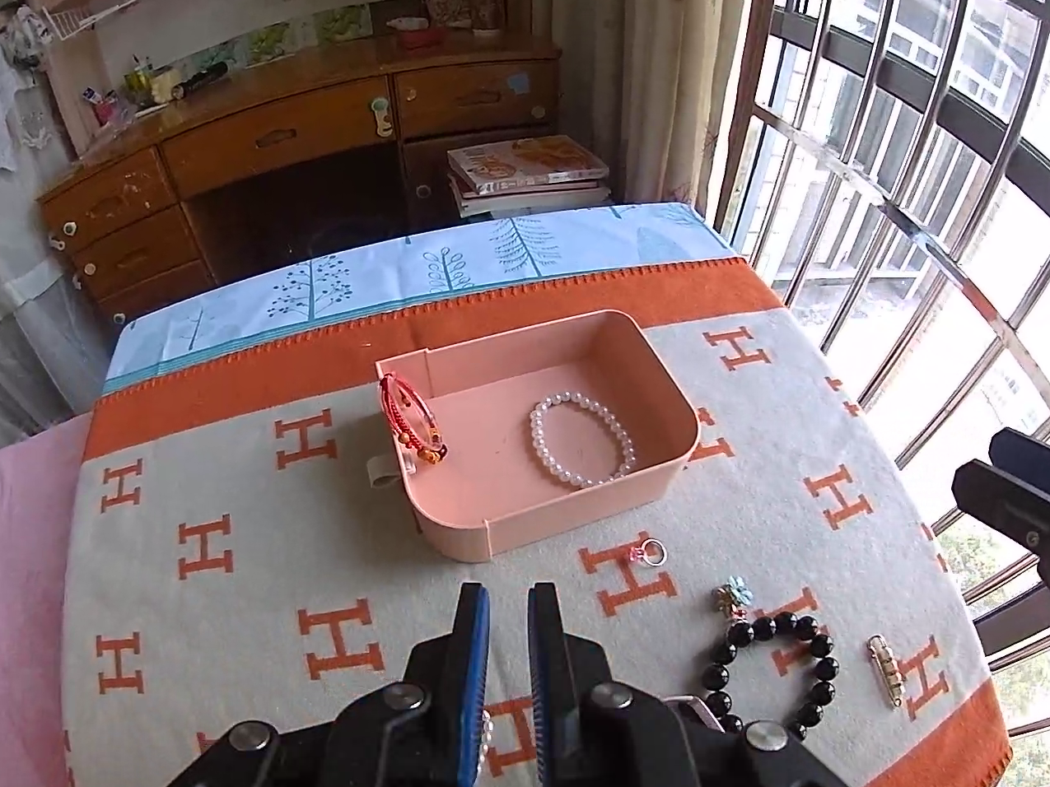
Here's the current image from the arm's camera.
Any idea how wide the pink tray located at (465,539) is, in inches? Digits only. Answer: 7.2
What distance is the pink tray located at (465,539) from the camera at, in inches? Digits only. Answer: 10.5
